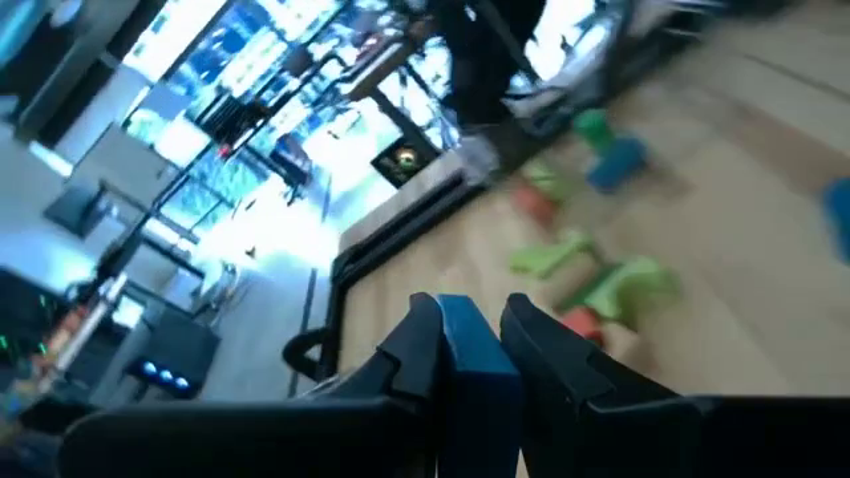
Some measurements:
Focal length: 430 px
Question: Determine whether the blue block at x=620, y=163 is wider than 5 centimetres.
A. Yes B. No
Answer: B

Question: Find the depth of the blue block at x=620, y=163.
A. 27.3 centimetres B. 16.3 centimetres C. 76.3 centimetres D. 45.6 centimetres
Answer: D

